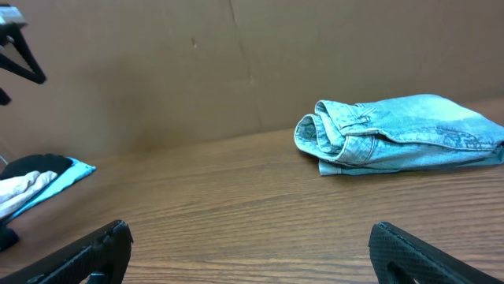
What is the depth gap between the gripper fingertips and the denim @ <413, 132>, along the approach direction only?
(A) 41 cm (B) 27 cm (C) 12 cm (D) 18 cm
(B)
Please report the left/right offset of the denim @ <413, 132> from the gripper.
(A) left 24 cm (B) right 24 cm
(B)
